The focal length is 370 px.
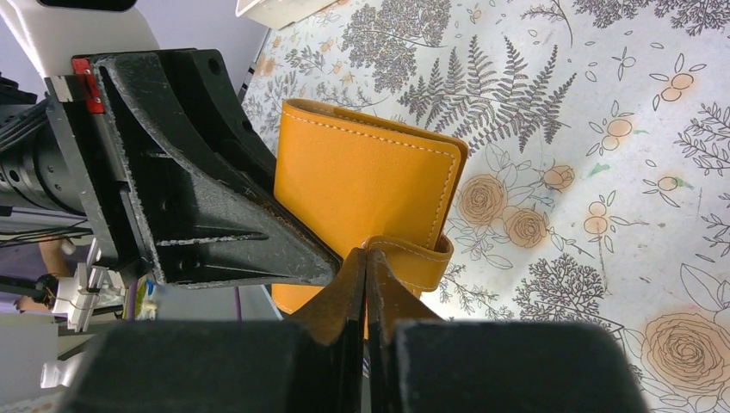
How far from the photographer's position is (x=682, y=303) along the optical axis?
192mm

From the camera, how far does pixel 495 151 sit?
0.280 m

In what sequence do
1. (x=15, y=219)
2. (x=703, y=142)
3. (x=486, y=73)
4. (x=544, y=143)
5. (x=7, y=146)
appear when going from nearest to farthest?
(x=7, y=146)
(x=703, y=142)
(x=544, y=143)
(x=486, y=73)
(x=15, y=219)

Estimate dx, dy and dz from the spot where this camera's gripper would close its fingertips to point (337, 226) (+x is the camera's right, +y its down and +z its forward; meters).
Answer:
(-0.012, -0.012, 0.008)

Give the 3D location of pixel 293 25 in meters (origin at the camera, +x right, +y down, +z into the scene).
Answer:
(-0.108, -0.266, 0.531)

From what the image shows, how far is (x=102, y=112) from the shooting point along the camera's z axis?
143mm

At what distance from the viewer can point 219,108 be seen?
17.4 cm

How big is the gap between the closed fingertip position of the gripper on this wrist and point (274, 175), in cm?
6.2

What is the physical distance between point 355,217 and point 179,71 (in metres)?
0.106

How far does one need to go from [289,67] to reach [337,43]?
0.103 m

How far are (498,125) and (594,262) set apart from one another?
119 mm

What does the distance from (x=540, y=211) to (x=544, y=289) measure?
0.170 ft

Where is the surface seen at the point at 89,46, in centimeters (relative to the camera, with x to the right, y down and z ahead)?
(-11.1, -6.6, 14.7)

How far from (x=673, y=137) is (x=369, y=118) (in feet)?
0.594

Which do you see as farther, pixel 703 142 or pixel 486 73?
pixel 486 73

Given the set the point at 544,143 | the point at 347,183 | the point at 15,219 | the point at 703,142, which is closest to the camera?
the point at 347,183

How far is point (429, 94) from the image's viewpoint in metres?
0.334

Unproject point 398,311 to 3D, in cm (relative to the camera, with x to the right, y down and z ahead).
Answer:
(0.7, 2.3, 8.3)

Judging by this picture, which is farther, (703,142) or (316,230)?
(703,142)

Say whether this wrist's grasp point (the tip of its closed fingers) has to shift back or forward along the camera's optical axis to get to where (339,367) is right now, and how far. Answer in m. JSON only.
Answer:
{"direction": "back", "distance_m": 0.103}

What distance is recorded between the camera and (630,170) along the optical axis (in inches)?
8.54

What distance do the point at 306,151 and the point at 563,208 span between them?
178mm

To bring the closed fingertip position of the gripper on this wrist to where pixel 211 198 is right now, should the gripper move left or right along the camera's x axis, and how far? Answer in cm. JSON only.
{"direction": "left", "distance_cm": 6.8}

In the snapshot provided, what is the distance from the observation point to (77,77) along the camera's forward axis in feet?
0.445

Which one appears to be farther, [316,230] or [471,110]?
[471,110]

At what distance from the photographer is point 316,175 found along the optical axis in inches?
5.95

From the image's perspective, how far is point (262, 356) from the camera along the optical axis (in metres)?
0.031
